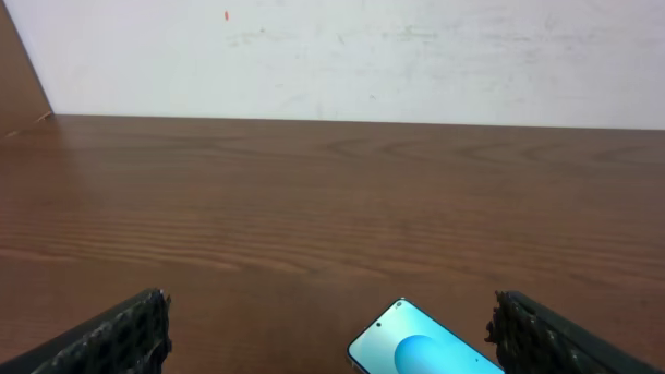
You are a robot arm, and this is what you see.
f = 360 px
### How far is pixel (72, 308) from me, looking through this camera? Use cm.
28.5 centimetres

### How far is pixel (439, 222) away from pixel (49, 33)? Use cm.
66.6 centimetres

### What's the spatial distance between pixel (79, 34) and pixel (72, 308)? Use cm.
48.3 centimetres

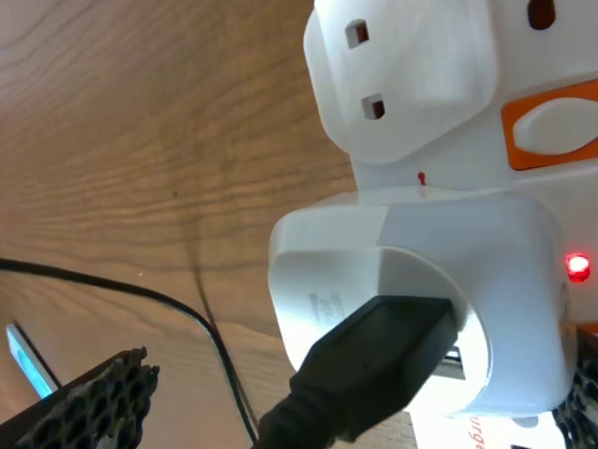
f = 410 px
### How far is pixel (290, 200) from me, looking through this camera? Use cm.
17.0 centimetres

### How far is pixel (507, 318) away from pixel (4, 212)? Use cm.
48.6 centimetres

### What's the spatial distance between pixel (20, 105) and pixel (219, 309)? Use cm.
23.1 centimetres

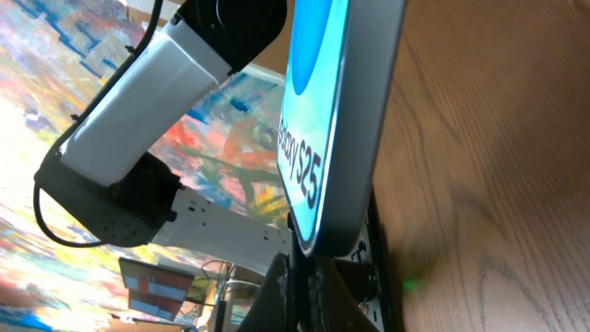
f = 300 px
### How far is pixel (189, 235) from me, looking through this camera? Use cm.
34.6 centimetres

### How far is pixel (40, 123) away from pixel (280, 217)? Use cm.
97.1 centimetres

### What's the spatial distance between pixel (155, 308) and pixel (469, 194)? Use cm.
209.7 centimetres

